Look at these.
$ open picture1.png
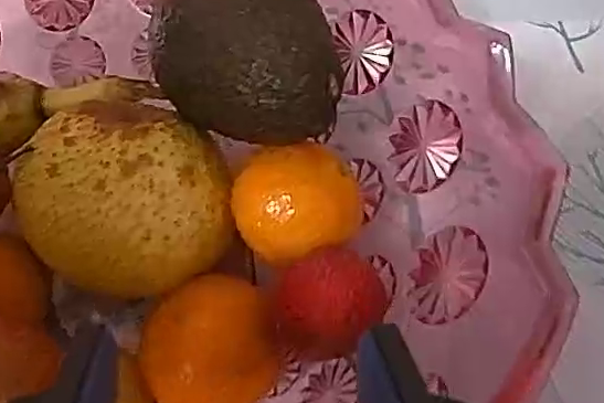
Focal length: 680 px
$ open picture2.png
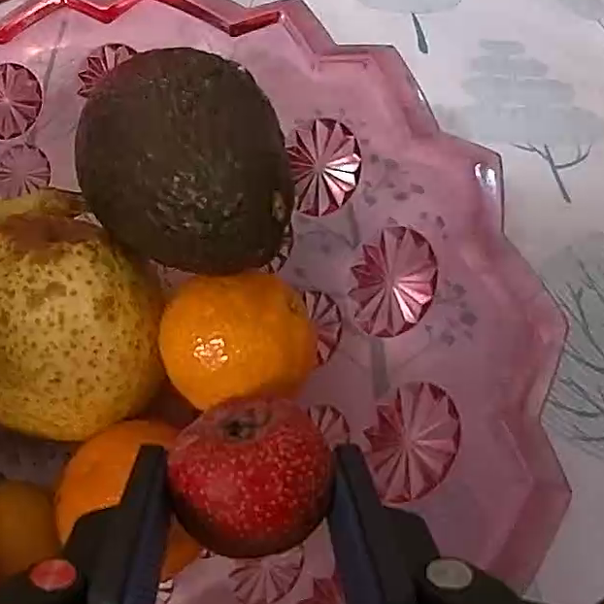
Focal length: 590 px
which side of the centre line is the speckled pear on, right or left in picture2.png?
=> left
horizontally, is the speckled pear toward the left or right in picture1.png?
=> left
